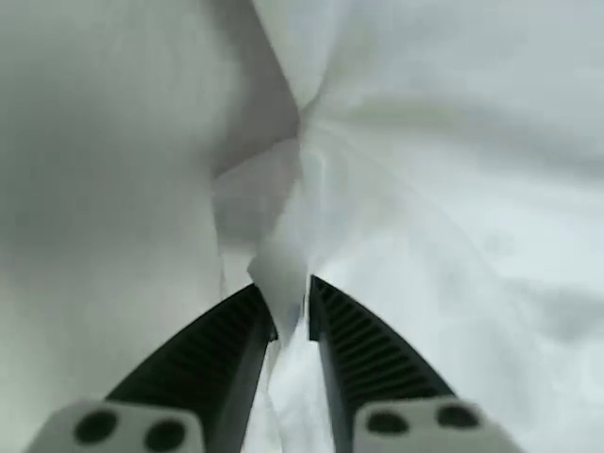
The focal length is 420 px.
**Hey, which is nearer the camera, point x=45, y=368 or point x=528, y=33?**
point x=528, y=33

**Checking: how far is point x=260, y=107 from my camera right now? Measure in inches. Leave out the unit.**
5.1

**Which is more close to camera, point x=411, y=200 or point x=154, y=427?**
point x=154, y=427

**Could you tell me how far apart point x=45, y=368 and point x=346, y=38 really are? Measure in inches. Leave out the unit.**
6.1

